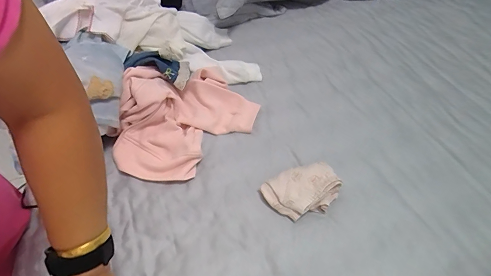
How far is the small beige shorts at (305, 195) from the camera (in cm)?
58.4
